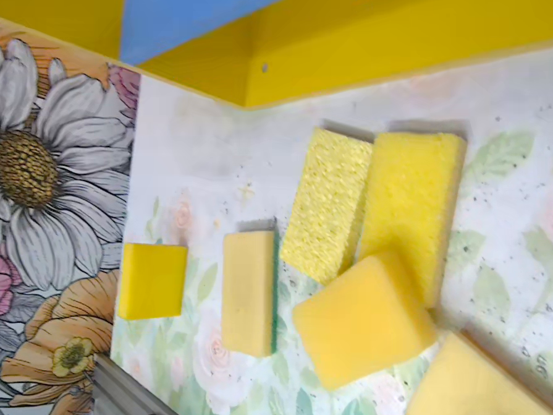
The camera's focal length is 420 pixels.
Input: How far away from the viewer does the surface at (261, 85) sit?
Output: 45.8 centimeters.
Input: Identify whichever of the surface at (214, 207) and the surface at (384, 220) lies farther from the camera.
Output: The surface at (214, 207).
Input: Work out how far the surface at (481, 5) is from the camera's viewpoint.
Output: 27.6 centimeters.
Input: Okay, the surface at (244, 318) versus the surface at (486, 292): which one's closer to the camera?
Output: The surface at (486, 292).
Input: Give me the depth of the surface at (272, 141).
Output: 45.2 centimeters.
